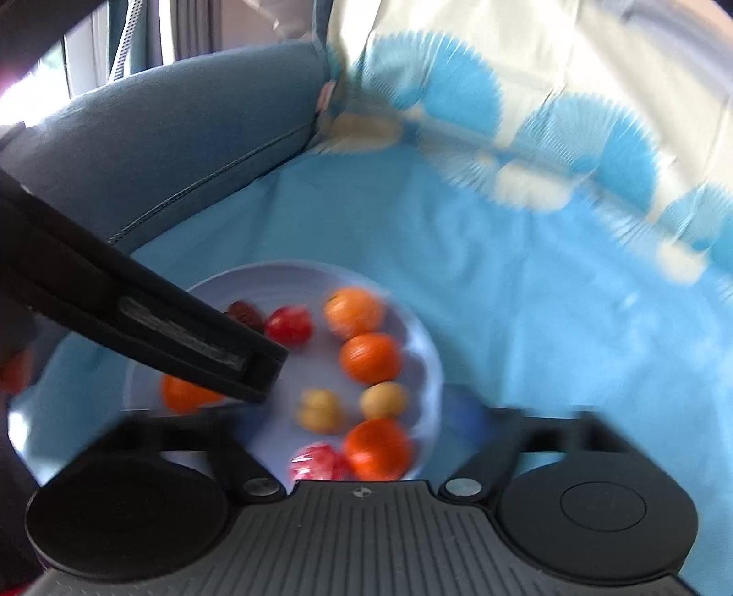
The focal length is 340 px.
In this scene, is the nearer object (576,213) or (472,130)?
(576,213)

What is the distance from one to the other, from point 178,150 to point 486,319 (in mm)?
335

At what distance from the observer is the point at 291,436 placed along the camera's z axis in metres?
0.19

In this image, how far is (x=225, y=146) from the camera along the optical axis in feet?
1.11

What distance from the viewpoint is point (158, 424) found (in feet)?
0.25

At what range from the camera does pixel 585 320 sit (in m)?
0.28

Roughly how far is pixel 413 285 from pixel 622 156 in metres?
0.44

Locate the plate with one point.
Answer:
[257, 280]

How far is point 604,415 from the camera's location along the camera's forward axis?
0.21 metres

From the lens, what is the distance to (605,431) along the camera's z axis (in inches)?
2.75

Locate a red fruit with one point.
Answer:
(316, 462)

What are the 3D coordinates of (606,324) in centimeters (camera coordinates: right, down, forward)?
(24.1, 1.7, 27.9)

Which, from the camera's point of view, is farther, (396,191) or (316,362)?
(396,191)

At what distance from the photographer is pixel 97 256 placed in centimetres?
6.5

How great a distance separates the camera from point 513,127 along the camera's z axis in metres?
0.45

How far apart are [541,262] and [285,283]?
0.27 m

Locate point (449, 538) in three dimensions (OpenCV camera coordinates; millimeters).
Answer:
(14, 37, 44)

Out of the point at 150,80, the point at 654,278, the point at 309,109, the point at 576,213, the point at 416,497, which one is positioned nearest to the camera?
the point at 416,497

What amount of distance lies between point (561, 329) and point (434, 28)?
479mm
